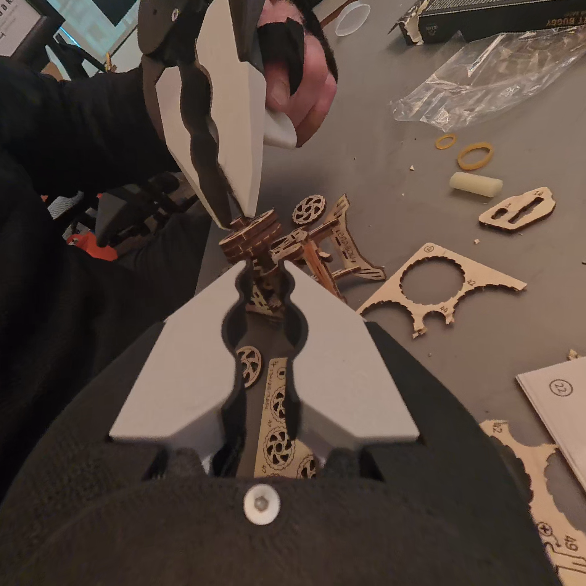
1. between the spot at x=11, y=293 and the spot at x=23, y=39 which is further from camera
The spot at x=23, y=39 lies farther out.
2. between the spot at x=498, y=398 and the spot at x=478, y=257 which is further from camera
The spot at x=478, y=257 lies farther out.
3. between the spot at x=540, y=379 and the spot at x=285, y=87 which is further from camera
The spot at x=285, y=87 lies farther out.
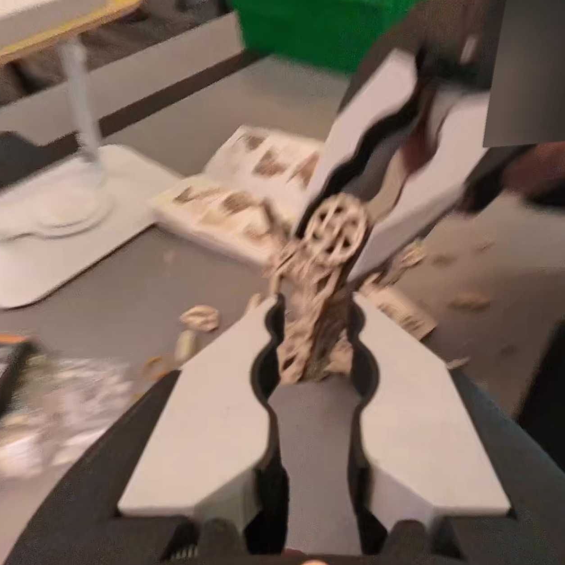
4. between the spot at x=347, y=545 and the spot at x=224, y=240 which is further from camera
The spot at x=224, y=240 lies farther out.
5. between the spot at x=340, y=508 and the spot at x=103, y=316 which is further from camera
The spot at x=103, y=316 lies farther out.
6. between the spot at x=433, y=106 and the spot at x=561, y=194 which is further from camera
The spot at x=561, y=194 lies farther out.
